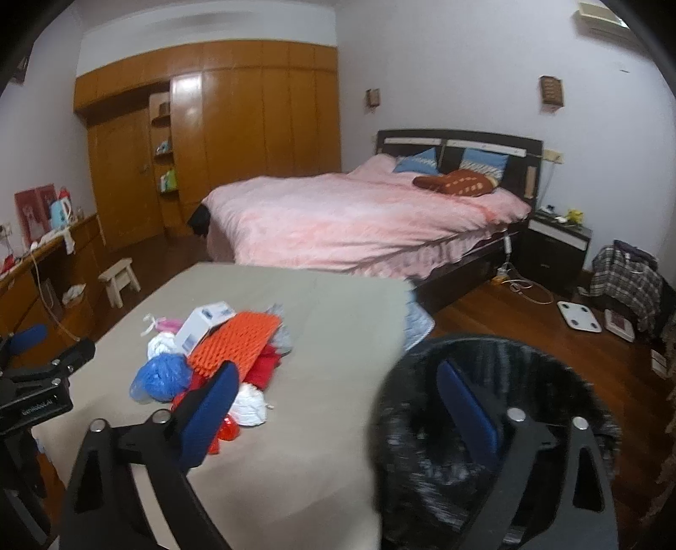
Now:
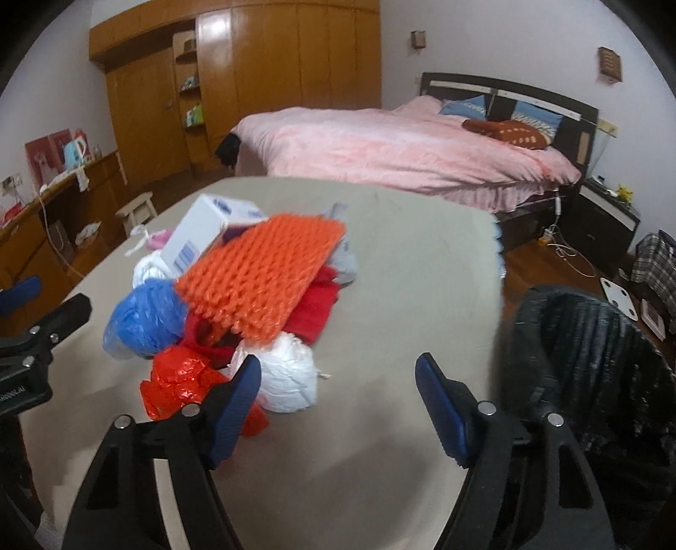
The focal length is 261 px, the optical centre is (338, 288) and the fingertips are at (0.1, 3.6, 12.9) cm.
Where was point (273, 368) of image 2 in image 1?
[239, 400]
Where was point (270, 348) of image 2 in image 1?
[238, 391]
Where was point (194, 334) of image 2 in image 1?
[198, 385]
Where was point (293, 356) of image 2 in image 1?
[251, 395]
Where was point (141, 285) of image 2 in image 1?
[156, 356]
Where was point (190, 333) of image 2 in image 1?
[196, 385]
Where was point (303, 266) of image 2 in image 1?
[254, 347]
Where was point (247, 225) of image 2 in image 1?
[222, 322]
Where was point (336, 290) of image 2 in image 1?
[278, 358]
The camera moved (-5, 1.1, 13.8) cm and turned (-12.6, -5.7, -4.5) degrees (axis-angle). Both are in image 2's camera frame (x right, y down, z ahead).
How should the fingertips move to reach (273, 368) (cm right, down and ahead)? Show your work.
Same point in image 1: (239, 400)
Lens distortion: too large to triangulate
Depth by eye ~ 13.6 cm
Right of the camera ~ -3.6 cm
Down from the camera ~ 4.4 cm
From the fingertips = (right, down, depth) - fingertips = (-3.6, 4.4, 13.6) - (0.1, 3.6, 12.9) = (-3.7, 0.8, 0.7) cm
Between the fingers? maybe
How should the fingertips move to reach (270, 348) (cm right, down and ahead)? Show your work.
Same point in image 1: (238, 391)
Lens distortion: too large to triangulate
Depth by eye ~ 13.9 cm
Right of the camera ~ -3.8 cm
Down from the camera ~ 3.4 cm
From the fingertips = (right, down, depth) - fingertips = (-3.8, 3.4, 13.9) - (0.1, 3.6, 12.9) = (-3.9, -0.2, 1.0) cm
Between the fingers? maybe
